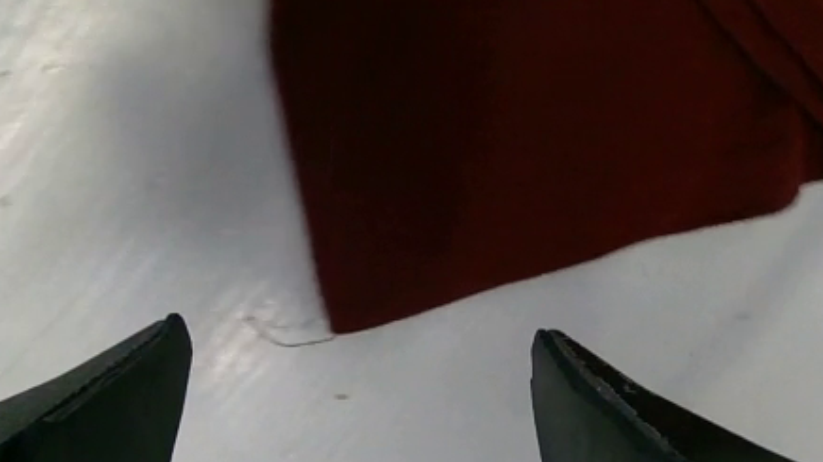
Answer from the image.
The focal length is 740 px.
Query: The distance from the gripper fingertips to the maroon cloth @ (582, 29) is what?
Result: 9.7 centimetres
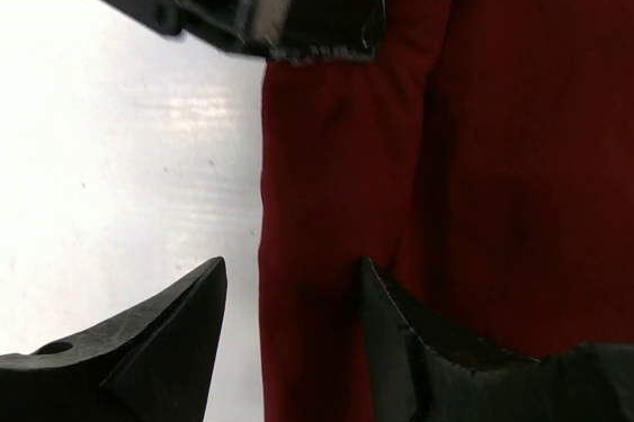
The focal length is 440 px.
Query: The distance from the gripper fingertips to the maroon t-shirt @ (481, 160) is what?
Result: 8.8 centimetres
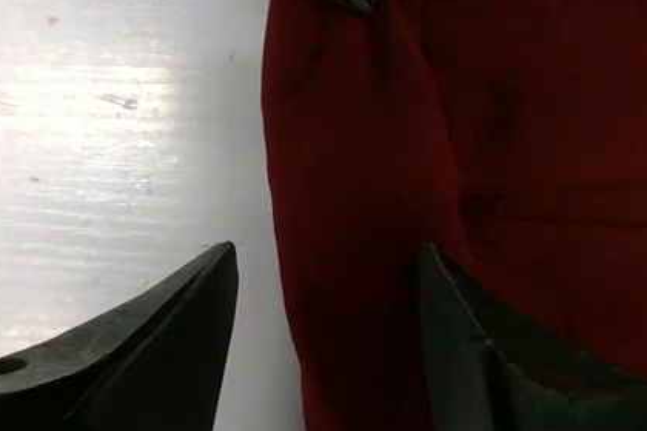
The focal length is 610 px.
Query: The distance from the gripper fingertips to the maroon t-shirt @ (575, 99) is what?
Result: 9.5 centimetres
